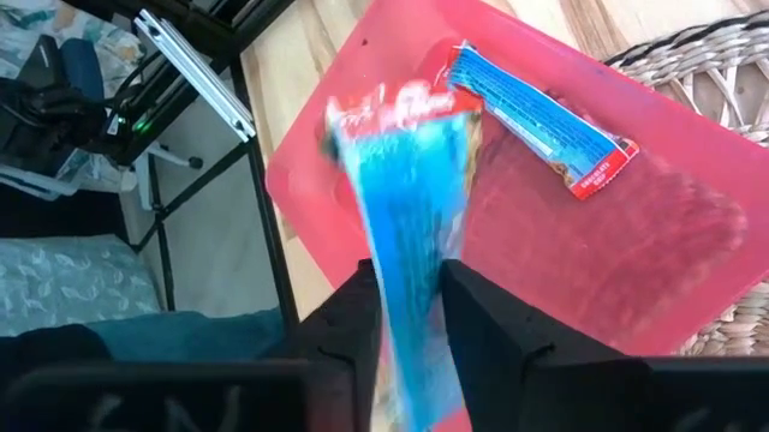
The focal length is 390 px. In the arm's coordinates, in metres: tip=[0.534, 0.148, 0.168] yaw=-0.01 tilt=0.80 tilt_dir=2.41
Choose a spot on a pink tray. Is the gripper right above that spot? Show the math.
Pink tray: pixel (673, 228)
Where the gripper would land: (419, 279)
Error right in the image ≈ 0.056 m
Error up in the image ≈ 0.026 m
Image right, in the arm's axes = (cos(yaw), sin(yaw)) = (cos(-0.01), sin(-0.01)) = (1.000, -0.010)
Image up, in the arm's axes = (-sin(yaw), cos(yaw)) = (0.010, 1.000)
Move = error right × image right + error up × image up = 0.056 × (1.000, -0.010) + 0.026 × (0.010, 1.000) = (0.056, 0.025) m
Target = tip + move = (0.534, 0.148) + (0.056, 0.025) = (0.590, 0.173) m
Length of the move = √(0.056² + 0.025²) = 0.061 m
Lined up (within 0.02 m)? 0.061 ≥ 0.02, so no
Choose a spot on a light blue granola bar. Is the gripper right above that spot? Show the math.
Light blue granola bar: pixel (409, 180)
Where the gripper would land: (419, 279)
Error right in the image ≈ 0.010 m (measured parallel to the ground, though from here the point appears left of the landing spot)
Error up in the image ≈ 0.023 m
Image right, in the arm's axes = (cos(yaw), sin(yaw)) = (cos(-0.01), sin(-0.01)) = (1.000, -0.010)
Image up, in the arm's axes = (-sin(yaw), cos(yaw)) = (0.010, 1.000)
Move = error right × image right + error up × image up = 0.010 × (1.000, -0.010) + 0.023 × (0.010, 1.000) = (0.010, 0.023) m
Target = tip + move = (0.534, 0.148) + (0.010, 0.023) = (0.544, 0.171) m
Length of the move = √(0.010² + 0.023²) = 0.025 m
Lined up (within 0.02 m)? 0.025 ≥ 0.02, so no
